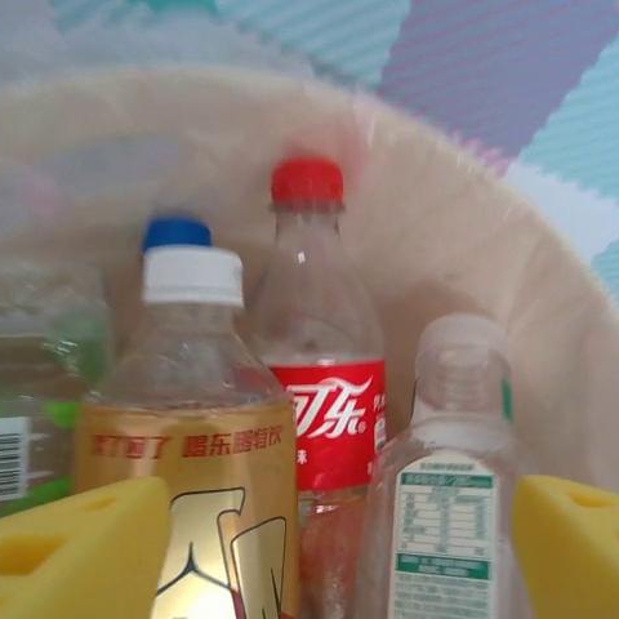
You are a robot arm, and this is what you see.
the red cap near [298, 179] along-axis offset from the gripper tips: 0.140 metres
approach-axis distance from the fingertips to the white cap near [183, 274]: 0.082 metres
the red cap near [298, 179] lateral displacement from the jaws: 0.016 metres to the left
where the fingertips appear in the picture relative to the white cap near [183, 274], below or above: below
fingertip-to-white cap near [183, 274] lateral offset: 0.049 metres to the left
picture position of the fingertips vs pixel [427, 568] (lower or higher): higher
